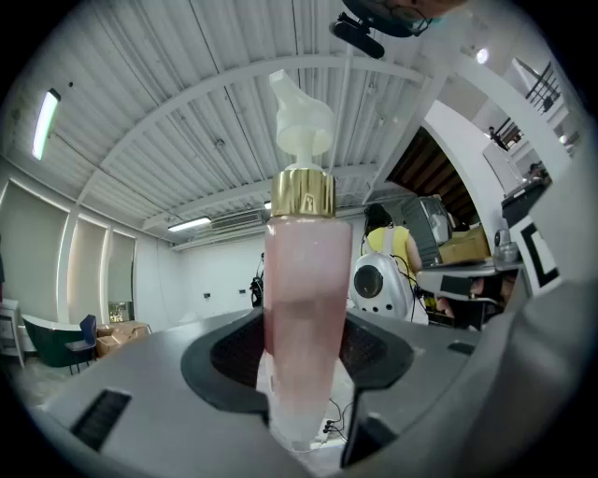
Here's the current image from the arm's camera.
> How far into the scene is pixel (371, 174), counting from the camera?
From the lens, pixel (371, 174) is about 241.5 cm away.
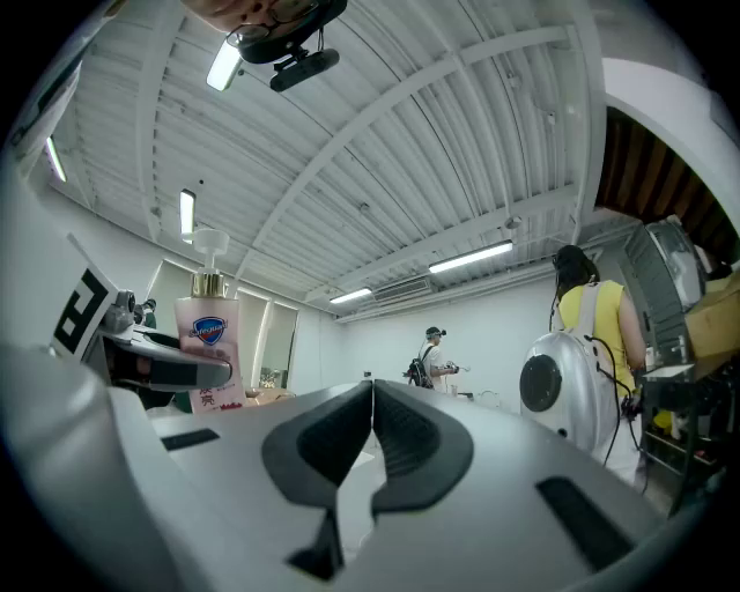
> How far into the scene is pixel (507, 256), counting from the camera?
From the lens, pixel (507, 256) is about 260.8 cm away.
